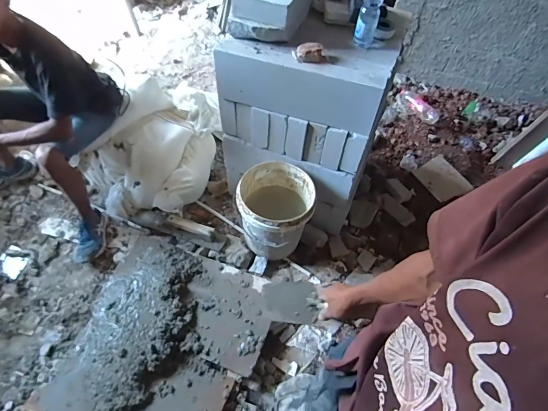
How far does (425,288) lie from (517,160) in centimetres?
207.8

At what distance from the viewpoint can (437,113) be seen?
2.373m

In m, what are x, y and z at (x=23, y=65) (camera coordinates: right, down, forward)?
(-0.923, -0.515, 1.309)

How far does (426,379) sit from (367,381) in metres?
0.137

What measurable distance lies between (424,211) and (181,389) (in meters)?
1.403

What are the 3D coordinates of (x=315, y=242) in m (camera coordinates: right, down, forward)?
(0.204, 0.185, 1.764)

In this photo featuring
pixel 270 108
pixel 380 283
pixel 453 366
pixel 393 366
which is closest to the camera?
pixel 453 366

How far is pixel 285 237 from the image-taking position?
147.9 cm

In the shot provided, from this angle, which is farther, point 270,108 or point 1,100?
point 1,100

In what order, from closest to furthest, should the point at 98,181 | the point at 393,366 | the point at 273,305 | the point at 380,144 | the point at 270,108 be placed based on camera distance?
the point at 393,366 < the point at 273,305 < the point at 270,108 < the point at 98,181 < the point at 380,144

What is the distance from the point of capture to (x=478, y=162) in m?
2.226

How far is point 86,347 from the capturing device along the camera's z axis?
140.5 centimetres

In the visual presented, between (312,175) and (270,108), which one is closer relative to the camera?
(270,108)

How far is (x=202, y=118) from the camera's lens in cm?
195.6

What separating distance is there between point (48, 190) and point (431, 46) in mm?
2538

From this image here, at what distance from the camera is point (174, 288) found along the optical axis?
1.493 m

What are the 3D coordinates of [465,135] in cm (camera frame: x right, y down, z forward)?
(127.3, -46.3, 236.4)

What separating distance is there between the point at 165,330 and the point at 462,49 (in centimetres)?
248.1

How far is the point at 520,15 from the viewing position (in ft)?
7.001

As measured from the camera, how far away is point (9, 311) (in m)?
1.545

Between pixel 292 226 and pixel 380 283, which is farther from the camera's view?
pixel 292 226

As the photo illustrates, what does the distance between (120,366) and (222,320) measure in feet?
1.324

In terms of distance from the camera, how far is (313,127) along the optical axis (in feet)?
4.465
